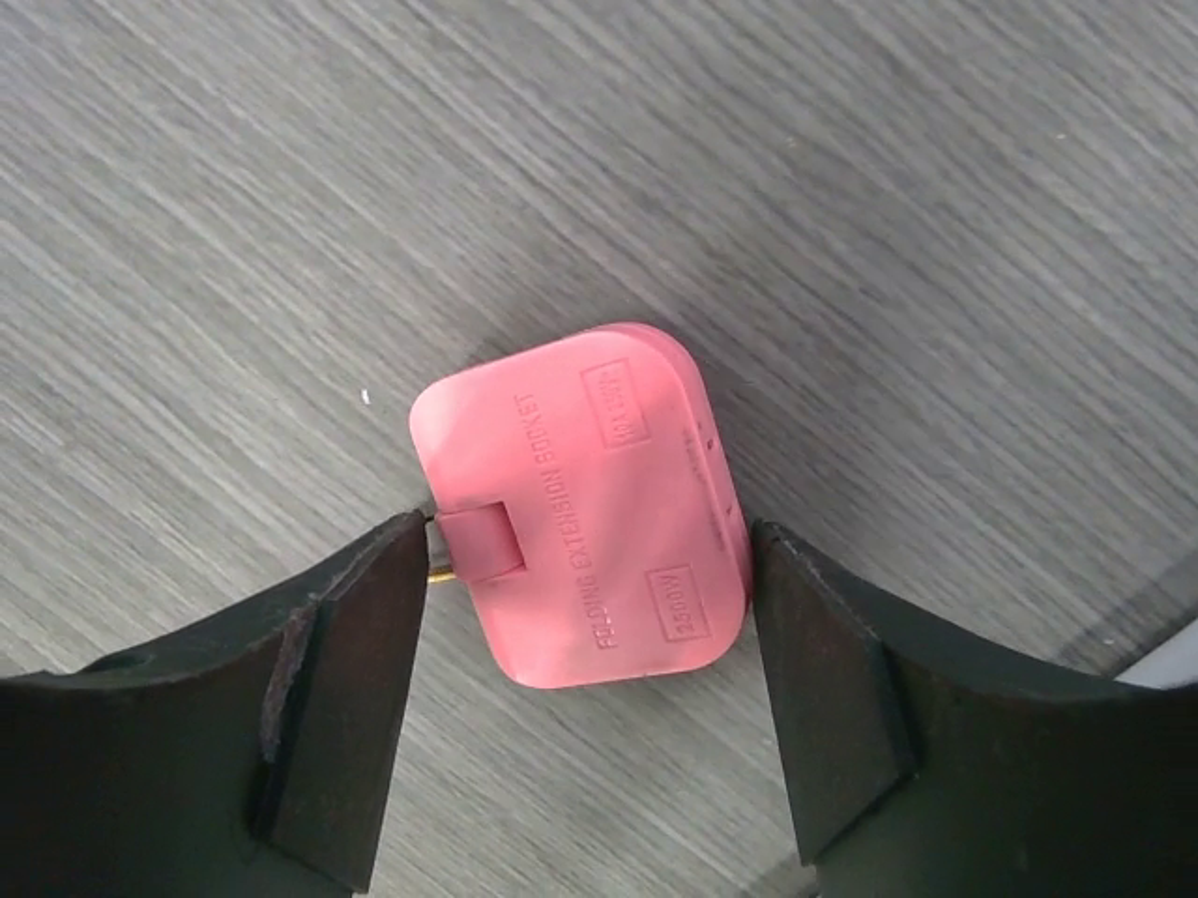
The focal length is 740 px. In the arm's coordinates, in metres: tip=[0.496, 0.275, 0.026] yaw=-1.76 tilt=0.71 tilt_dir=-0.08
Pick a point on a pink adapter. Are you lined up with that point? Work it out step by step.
Pink adapter: at (575, 466)
Where the gripper would land if lowered vertically: (588, 536)
Gap right in the image ≈ -0.001 m
Gap up in the image ≈ 0.017 m
Image right, in the arm's axes = (cos(yaw), sin(yaw)) = (cos(-1.76), sin(-1.76)) = (-0.188, -0.982)
Image up, in the arm's axes = (-sin(yaw), cos(yaw)) = (0.982, -0.188)
Move = gap right × image right + gap up × image up = -0.001 × (-0.188, -0.982) + 0.017 × (0.982, -0.188) = (0.017, -0.002) m
Goal = tip + move = (0.496, 0.275) + (0.017, -0.002) = (0.513, 0.273) m
Distance to move = √(0.017² + (-0.002)²) = 0.017 m
Lined up (within 0.02 m)? 0.017 < 0.02, so yes
